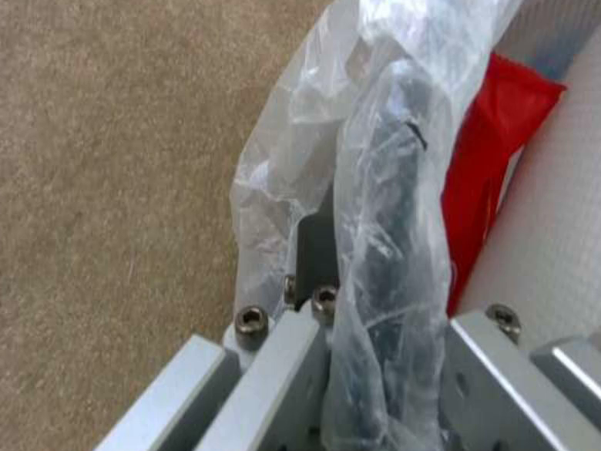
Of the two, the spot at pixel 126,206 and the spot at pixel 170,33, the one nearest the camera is the spot at pixel 126,206.
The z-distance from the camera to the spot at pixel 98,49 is 362 millimetres.
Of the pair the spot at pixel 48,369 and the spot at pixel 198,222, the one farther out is the spot at pixel 198,222.
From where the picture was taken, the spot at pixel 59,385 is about 281 millimetres away.
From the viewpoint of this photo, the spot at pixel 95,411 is 283 millimetres away.
